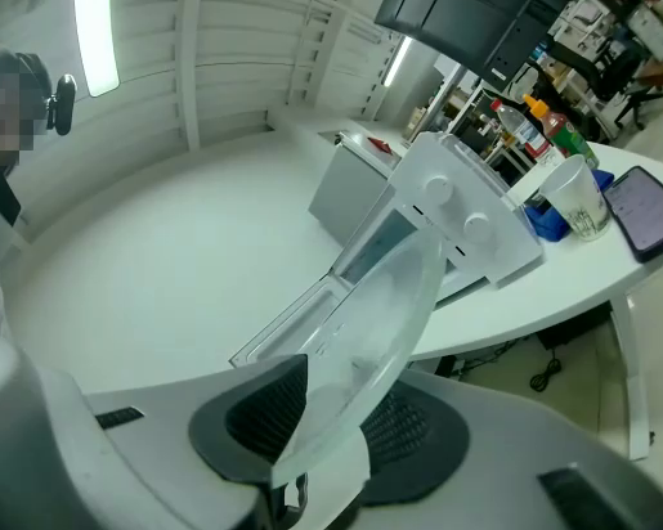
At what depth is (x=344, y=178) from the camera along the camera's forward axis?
1.052 metres

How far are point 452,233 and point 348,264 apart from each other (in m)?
0.289

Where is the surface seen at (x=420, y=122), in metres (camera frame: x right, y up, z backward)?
(1.434, 2.321, -2.577)

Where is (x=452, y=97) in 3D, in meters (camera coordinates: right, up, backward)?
(1.857, 2.608, -2.137)

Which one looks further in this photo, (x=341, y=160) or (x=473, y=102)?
(x=473, y=102)

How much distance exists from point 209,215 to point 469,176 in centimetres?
142.5

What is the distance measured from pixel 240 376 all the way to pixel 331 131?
7.610 ft

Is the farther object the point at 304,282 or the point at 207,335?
the point at 304,282

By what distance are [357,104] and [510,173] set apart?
267.1 centimetres

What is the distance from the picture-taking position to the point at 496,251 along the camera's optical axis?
23.7 centimetres

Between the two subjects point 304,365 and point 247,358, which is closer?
point 304,365

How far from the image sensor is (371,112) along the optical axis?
3026 mm

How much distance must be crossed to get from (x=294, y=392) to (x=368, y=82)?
13.047 feet

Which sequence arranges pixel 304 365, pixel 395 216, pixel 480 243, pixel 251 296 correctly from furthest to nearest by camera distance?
pixel 251 296 → pixel 395 216 → pixel 480 243 → pixel 304 365

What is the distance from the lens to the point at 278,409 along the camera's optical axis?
0.081 meters

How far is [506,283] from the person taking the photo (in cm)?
24.9

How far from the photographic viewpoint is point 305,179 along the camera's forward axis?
5.386 feet

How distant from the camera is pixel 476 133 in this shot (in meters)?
1.976

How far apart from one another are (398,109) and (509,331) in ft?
12.966

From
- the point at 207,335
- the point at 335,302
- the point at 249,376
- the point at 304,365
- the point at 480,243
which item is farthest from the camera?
the point at 207,335

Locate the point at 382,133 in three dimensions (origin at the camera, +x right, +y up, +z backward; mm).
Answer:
(837, 2177, -2784)

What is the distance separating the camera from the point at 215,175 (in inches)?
54.98

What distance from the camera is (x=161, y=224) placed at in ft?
3.451
